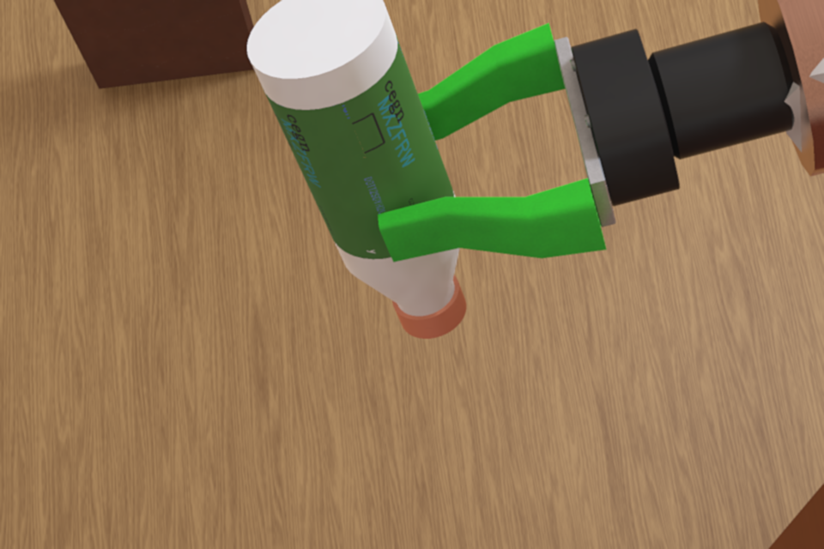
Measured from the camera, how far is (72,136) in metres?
1.836

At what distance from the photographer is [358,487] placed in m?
1.658

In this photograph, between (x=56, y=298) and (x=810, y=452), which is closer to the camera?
(x=810, y=452)

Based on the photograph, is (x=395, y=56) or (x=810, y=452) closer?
(x=395, y=56)

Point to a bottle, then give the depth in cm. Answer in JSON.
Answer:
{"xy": [360, 143], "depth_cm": 55.4}

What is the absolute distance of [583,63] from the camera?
581mm

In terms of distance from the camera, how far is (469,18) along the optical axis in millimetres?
1866

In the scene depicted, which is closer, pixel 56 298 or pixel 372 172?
pixel 372 172

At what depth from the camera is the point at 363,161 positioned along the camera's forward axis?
56.1 centimetres

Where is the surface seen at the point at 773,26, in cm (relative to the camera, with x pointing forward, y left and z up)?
(57.8, -13.8, 9.5)

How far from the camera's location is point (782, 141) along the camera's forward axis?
5.847 ft

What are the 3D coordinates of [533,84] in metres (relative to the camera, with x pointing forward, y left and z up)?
(0.625, -0.050, 0.079)

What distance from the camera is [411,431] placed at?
5.505ft

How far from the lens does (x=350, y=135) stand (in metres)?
0.551

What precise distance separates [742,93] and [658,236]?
3.918 ft

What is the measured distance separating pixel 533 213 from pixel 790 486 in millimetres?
1167

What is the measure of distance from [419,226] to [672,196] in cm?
123.2

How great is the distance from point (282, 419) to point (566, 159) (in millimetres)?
453
